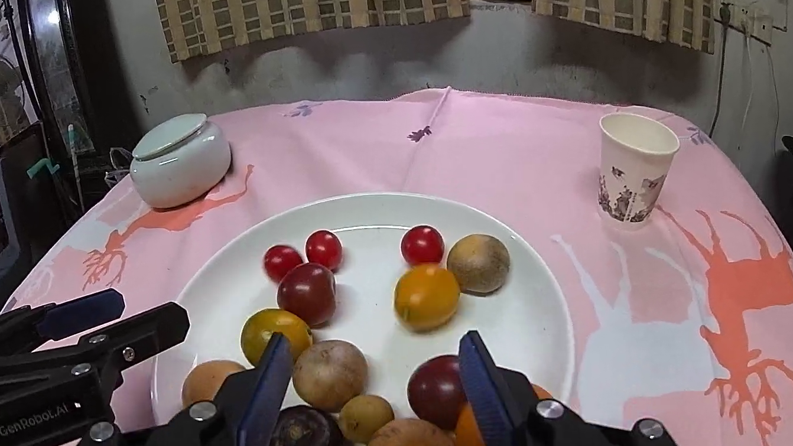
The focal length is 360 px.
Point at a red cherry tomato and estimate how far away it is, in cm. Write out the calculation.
Location: (422, 244)
Edges: (400, 247), (444, 242)
Size in pixels = sqrt((444 - 400)**2 + (247 - 242)**2) = 44 px
Physical size ~ 3.0 cm
Depth = focal length * physical size / size in pixels = 360 * 3.0 / 44 = 24.5 cm
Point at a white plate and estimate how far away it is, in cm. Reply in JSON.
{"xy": [524, 324], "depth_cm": 20.7}
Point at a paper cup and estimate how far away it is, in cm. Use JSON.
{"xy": [633, 172], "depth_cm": 22.2}
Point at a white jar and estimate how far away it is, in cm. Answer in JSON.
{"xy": [182, 156], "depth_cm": 36.9}
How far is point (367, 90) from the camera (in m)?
0.957
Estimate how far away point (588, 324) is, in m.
0.204
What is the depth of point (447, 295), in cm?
21.1
